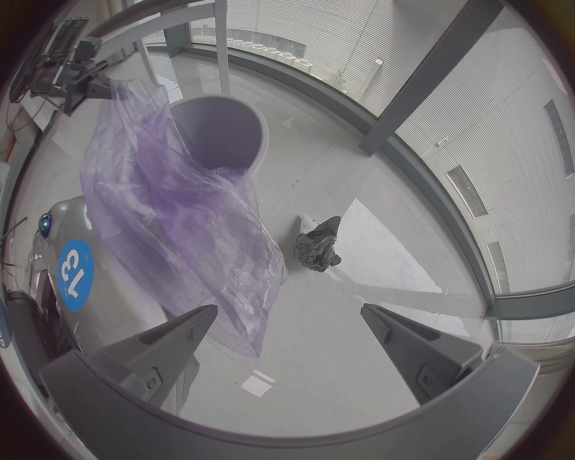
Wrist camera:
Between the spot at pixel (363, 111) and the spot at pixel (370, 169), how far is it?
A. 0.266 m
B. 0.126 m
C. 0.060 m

A.

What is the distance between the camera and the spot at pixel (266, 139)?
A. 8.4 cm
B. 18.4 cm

B.

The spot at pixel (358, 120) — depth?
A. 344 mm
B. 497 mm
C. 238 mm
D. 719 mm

B.

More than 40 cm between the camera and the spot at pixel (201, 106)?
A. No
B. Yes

A.

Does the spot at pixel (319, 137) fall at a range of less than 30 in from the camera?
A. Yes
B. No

A.

